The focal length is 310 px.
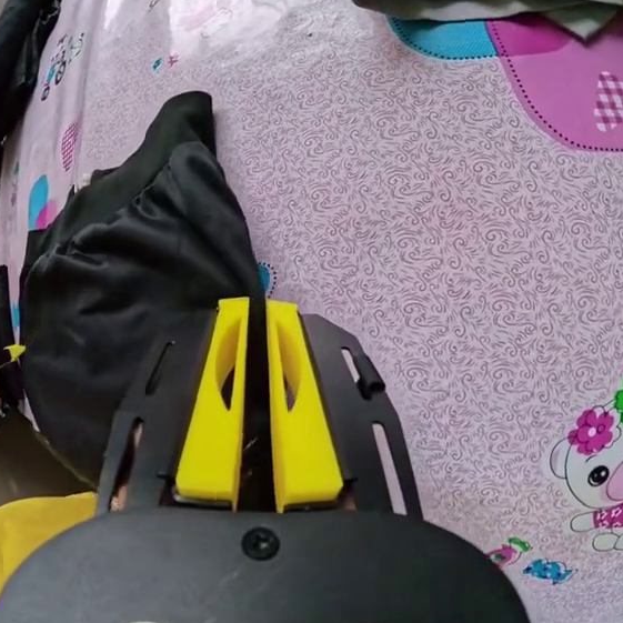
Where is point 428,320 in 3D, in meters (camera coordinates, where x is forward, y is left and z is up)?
(0.160, -0.062, -0.005)

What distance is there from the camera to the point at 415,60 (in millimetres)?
140

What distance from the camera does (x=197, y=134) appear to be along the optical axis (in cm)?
18.1

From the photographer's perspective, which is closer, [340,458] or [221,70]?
[340,458]

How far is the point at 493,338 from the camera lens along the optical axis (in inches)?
5.78

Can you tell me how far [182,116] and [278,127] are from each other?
7.0 centimetres

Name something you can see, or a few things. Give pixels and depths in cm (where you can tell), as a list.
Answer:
- sheet (440,202): 15.1 cm
- dark garment (13,46)
- black jacket (129,268)

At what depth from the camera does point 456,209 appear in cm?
14.7

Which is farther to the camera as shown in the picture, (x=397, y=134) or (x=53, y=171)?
(x=53, y=171)

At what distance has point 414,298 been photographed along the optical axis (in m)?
0.162

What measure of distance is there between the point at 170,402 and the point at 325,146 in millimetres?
164

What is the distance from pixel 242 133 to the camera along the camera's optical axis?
0.192 metres

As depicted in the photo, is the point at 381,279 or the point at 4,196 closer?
the point at 381,279

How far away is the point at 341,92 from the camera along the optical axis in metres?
0.162

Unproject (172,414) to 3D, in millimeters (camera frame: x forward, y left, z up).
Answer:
(68, 33, -26)

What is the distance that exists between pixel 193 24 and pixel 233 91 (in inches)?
4.43

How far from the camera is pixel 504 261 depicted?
14.1 cm

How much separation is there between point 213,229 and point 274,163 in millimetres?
60
